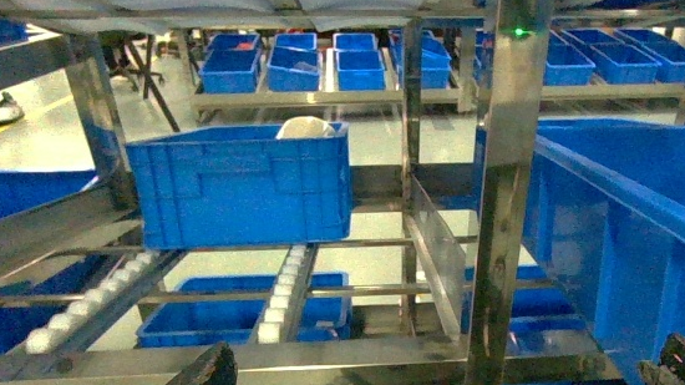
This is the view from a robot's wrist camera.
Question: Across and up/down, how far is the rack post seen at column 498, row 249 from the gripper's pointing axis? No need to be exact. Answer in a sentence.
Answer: Go 7 centimetres to the right and 15 centimetres down.

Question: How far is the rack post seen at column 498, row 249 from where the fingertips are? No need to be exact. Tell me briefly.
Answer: Estimated at 34 centimetres.

